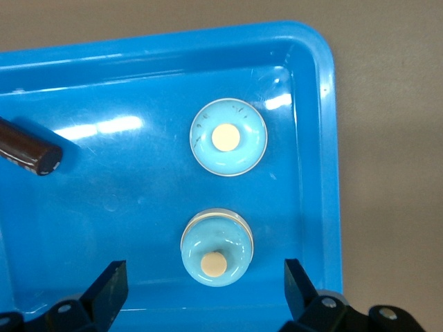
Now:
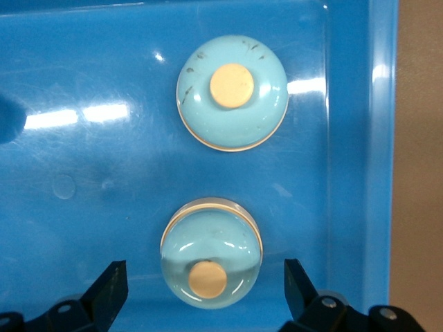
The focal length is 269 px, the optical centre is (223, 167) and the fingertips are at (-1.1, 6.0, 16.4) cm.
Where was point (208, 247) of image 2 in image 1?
[213, 243]
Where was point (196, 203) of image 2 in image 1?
[205, 212]
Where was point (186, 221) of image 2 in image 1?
[198, 225]
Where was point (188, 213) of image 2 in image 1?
[200, 220]
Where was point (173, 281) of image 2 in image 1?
[190, 267]
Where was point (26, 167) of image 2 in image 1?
[84, 188]
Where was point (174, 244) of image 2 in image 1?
[190, 242]
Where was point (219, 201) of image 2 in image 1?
[221, 211]
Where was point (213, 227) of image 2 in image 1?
[217, 229]
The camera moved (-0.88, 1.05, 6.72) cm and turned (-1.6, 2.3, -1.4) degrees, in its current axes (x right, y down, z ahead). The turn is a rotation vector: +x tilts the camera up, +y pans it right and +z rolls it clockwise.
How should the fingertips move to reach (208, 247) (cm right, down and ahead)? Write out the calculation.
In image 1: (213, 243)
Lens distortion: small
Without the rotation = (213, 243) rotated by (1.6, -2.3, 1.4) degrees = (201, 235)
Shift in y = 235 - 247 = -12 px
Pixels from centre = 235 - 167 = 68 px
Depth = (focal length × move down - pixels from centre × move ahead) / shift = (269 × 1.05 - 68 × 6.72) / (-12) = (282.45 - 456.96) / (-12) = -174.51 / (-12) = 14.5 cm
Right of the camera = (x - centre x) × depth / focal length = (208 - 223) × 14.5 / 269 = -0.8 cm
Down from the camera = (y - centre y) × depth / focal length = (247 - 167) × 14.5 / 269 = 4.3 cm
Offset = (right, down, depth) - fingertips = (-0.8, 4.3, 14.5) - (-1.1, 6.0, 16.4) = (0.3, -1.7, -1.9) cm
Would closing now pinch that exact spot? maybe
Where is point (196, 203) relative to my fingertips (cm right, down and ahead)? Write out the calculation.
In image 1: (205, 212)
Lens distortion: small
Without the rotation = (205, 212) rotated by (1.6, -2.3, 1.4) degrees = (193, 204)
Shift in x = 193 - 196 = -3 px, too small to triangulate
Depth ≈ 16.5 cm
Right of the camera = (x - centre x) × depth / focal length = (196 - 223) × 16.5 / 269 = -1.7 cm
Down from the camera = (y - centre y) × depth / focal length = (203 - 167) × 16.5 / 269 = 2.2 cm
Offset = (right, down, depth) - fingertips = (-1.7, 2.2, 16.5) - (-1.1, 6.0, 16.4) = (-0.6, -3.8, 0.1) cm
Would closing now pinch that exact spot? no
